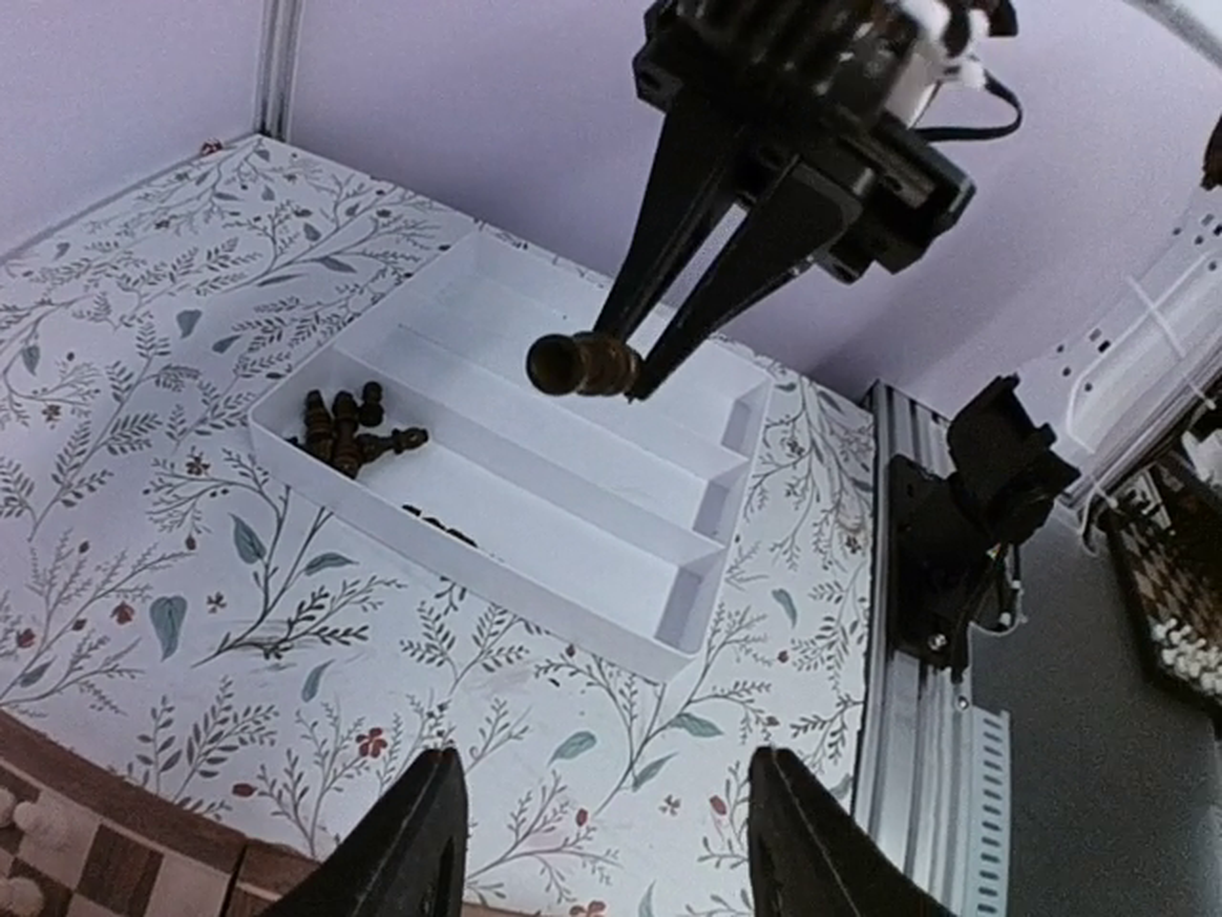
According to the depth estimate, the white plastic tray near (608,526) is 374 millimeters from the camera.
